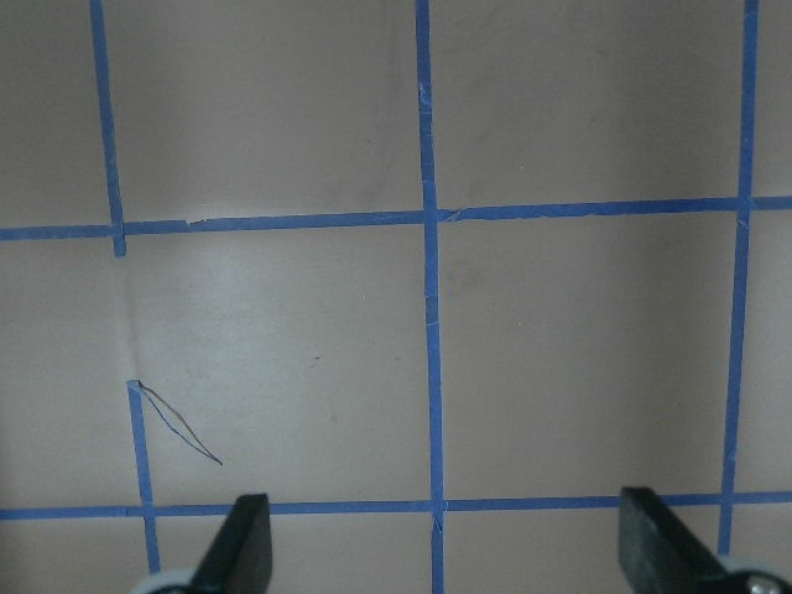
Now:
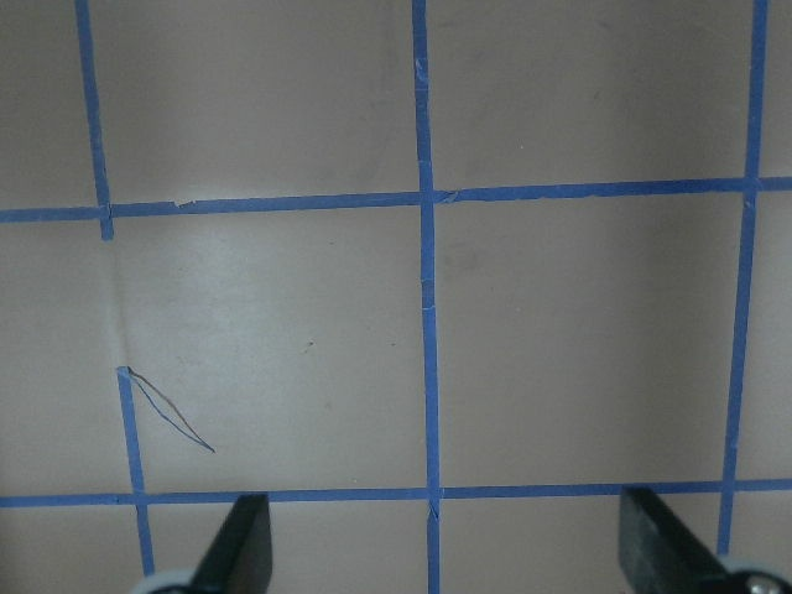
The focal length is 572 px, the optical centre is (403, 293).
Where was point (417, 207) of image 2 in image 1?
[421, 225]
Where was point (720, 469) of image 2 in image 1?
[719, 482]
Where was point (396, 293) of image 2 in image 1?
[401, 309]
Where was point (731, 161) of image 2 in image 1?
[725, 181]
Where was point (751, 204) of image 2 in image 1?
[745, 223]
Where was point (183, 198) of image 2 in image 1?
[194, 217]
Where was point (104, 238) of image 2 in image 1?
[117, 255]
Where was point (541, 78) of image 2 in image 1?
[541, 102]
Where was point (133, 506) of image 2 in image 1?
[141, 518]
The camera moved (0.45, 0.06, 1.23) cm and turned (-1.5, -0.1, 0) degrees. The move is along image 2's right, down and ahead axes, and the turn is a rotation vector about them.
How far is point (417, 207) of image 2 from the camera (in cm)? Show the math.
Same point in image 1: (421, 225)
Lens distortion: small
Corrected for the turn = (421, 225) rotated by (1.5, 0.1, 0) degrees = (422, 210)
Shift in x = 422 - 417 = 5 px, too small to triangulate
Estimated depth ≈ 43.2 cm
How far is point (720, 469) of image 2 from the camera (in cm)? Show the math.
Same point in image 1: (719, 482)
Lens distortion: small
Corrected for the turn = (719, 482) rotated by (1.5, 0.1, 0) degrees = (718, 466)
Shift in y = 466 - 469 = -3 px, too small to triangulate
Estimated depth ≈ 46.5 cm
